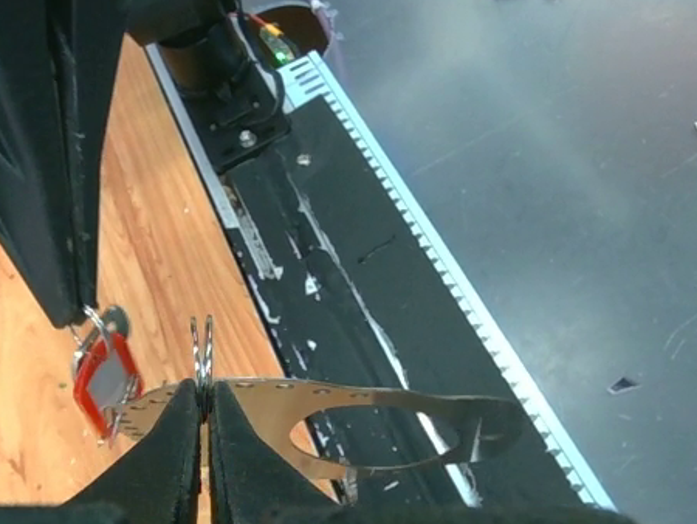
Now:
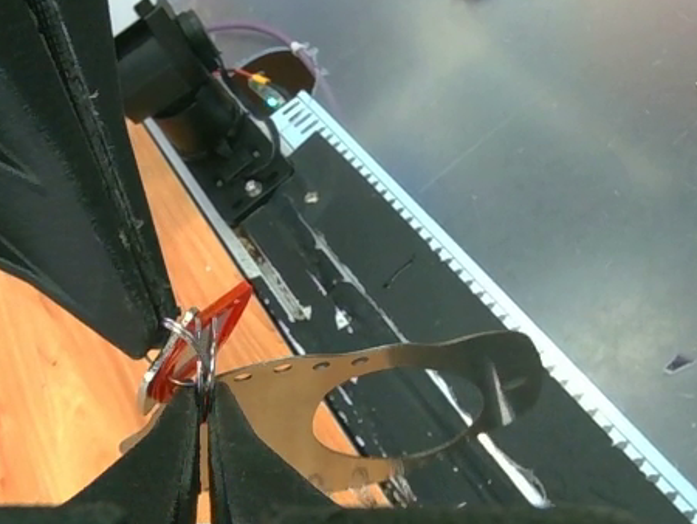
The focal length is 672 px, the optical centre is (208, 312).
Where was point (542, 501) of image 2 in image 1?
[474, 498]
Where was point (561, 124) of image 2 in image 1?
[560, 136]
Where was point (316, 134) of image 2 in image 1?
[320, 97]
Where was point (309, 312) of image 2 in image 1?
[280, 272]
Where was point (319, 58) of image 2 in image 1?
[337, 21]
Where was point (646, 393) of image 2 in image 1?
[587, 407]
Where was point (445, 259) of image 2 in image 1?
[423, 246]
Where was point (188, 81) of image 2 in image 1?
[200, 13]
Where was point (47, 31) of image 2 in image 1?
moved
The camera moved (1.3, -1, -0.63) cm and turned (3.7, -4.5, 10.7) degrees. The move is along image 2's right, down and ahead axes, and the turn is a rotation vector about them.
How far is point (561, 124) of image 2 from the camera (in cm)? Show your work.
Match in image 1: (560, 136)
Lens distortion: small
Without the rotation = (560, 136) rotated by (-3.7, 4.5, -10.7) degrees = (586, 106)
Shift in x = 586 - 561 = 25 px
Pixels from centre = 586 - 208 = 378 px
Depth = (focal length * move right - pixels from centre * move ahead) / shift = (672 * 1.3 - 378 * (-0.63)) / 25 = (873.6 - (-238.14)) / 25 = 1111.74 / 25 = 44.5 cm
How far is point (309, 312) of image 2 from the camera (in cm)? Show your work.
Match in image 1: (280, 272)
Lens distortion: small
Without the rotation = (280, 272) rotated by (-3.7, 4.5, -10.7) degrees = (329, 297)
Shift in x = 329 - 309 = 20 px
Pixels from centre = 329 - 208 = 121 px
Depth = (focal length * move right - pixels from centre * move ahead) / shift = (672 * 1.3 - 121 * (-0.63)) / 20 = (873.6 - (-76.23)) / 20 = 949.83 / 20 = 47.5 cm
